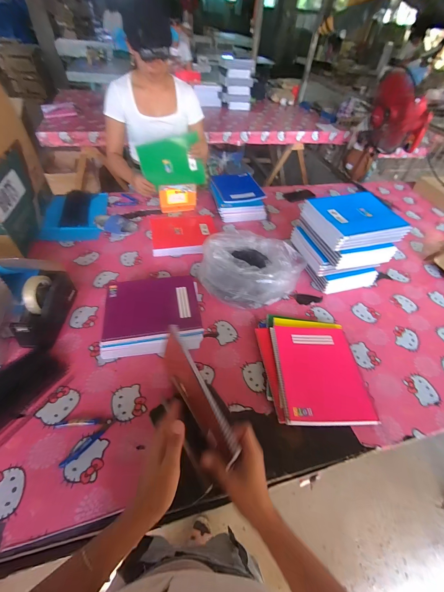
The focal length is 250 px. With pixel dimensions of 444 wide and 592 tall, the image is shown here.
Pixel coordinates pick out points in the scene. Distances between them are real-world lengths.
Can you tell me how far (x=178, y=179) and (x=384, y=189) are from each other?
1190 millimetres

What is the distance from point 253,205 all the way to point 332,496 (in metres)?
1.47

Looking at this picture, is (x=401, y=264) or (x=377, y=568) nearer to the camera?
(x=401, y=264)

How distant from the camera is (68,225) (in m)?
1.03

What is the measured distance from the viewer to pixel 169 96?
1.18 metres

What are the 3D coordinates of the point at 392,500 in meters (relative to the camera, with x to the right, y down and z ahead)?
(0.880, 1.052, 1.294)

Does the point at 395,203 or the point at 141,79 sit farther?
the point at 395,203

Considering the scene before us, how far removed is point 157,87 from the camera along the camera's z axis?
114.3cm

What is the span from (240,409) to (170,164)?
979 millimetres

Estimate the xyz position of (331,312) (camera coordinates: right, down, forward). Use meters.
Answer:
(0.360, 0.055, 0.828)

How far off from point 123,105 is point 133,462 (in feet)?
4.40

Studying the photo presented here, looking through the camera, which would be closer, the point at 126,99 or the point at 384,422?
the point at 384,422

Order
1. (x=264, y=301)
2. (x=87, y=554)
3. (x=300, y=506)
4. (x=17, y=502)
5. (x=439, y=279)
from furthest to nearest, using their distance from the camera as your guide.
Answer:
(x=300, y=506), (x=439, y=279), (x=264, y=301), (x=17, y=502), (x=87, y=554)

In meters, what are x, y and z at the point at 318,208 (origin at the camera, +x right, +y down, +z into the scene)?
(0.311, -0.284, 0.812)

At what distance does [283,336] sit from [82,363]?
54.4 centimetres

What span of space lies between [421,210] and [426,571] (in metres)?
1.75

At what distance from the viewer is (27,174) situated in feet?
3.12

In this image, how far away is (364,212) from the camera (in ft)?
2.60

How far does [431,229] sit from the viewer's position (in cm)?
132.7

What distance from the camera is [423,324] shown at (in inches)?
32.93

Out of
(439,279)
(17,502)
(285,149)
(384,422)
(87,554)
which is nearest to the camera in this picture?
(87,554)

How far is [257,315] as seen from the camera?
79.4 centimetres

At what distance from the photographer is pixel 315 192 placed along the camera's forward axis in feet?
4.78
